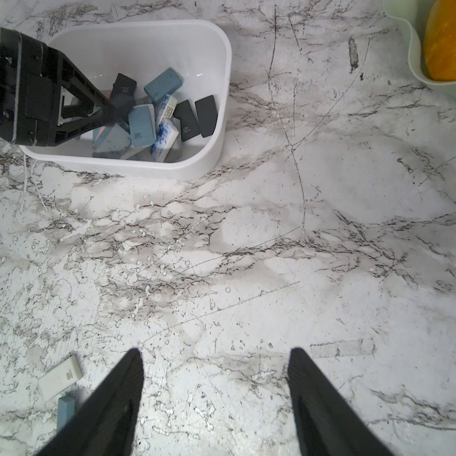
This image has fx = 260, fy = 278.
Q1. Is nudging the white eraser at (65,374) to the left in the camera frame the way to close the gap between it and the gripper?
[A] no [B] yes
A1. A

Q2. If one arm comes in from the left edge of the photo and another from the right, which arm is farther from the white storage box at (136,49), right or left?
[A] right [B] left
A2. A

Q3. Which would be the incorrect pick if the instruction was 'take the one on the right in this view', the blue eraser at (169,81) or the white eraser at (65,374)?
[A] the white eraser [B] the blue eraser
A3. A

